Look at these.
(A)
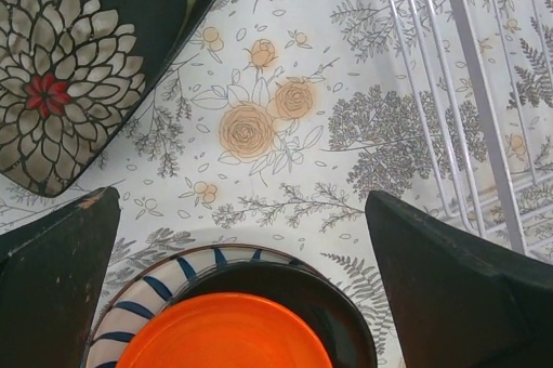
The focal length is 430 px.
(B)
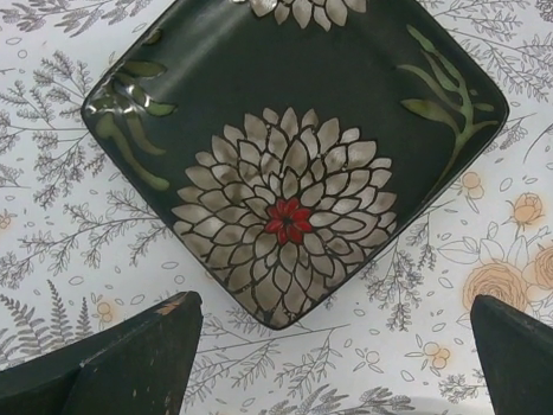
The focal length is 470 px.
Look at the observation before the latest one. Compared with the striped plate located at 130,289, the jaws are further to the right in the image.
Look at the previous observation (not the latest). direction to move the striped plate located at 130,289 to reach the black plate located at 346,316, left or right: right
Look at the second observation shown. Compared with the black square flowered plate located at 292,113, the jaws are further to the right in the image.
